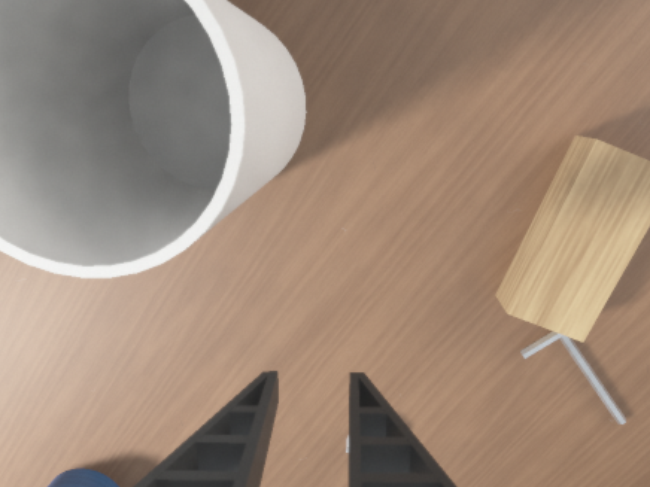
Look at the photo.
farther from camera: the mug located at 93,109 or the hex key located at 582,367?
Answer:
The hex key
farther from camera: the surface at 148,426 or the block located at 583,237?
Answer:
The surface at 148,426
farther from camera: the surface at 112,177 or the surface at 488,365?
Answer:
The surface at 488,365
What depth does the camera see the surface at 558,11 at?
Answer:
Around 20.0 cm
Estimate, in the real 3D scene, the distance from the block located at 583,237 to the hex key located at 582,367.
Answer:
Around 7.4 cm
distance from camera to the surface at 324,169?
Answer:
Around 22.7 cm
